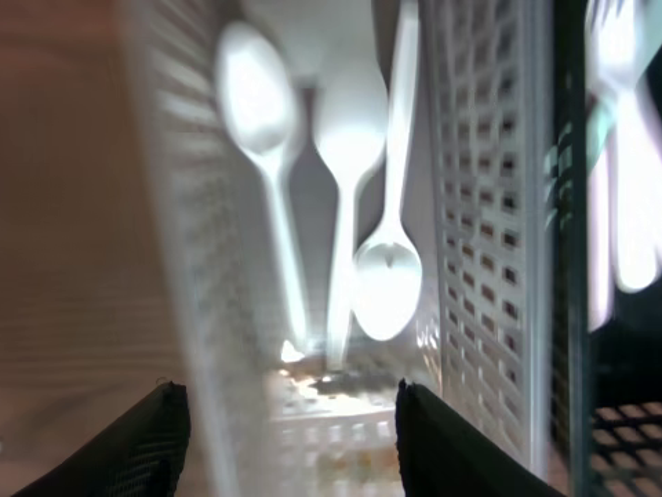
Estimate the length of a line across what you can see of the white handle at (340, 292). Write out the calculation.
Physical size ~ 10.7 cm
Opposite edges: (335, 369), (348, 185)
Apparent size = sqrt((348 - 335)**2 + (369 - 185)**2) = 184 px
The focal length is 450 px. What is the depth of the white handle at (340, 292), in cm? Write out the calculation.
Distance = focal length * physical size / apparent size = 450 * 10.7 / 184 = 26.2 cm
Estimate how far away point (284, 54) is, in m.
0.229
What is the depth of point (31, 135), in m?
0.244
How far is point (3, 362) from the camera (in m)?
0.272
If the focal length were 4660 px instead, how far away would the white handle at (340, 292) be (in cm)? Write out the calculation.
Distance = focal length * physical size / apparent size = 4660 * 10.7 / 184 = 271.0 cm
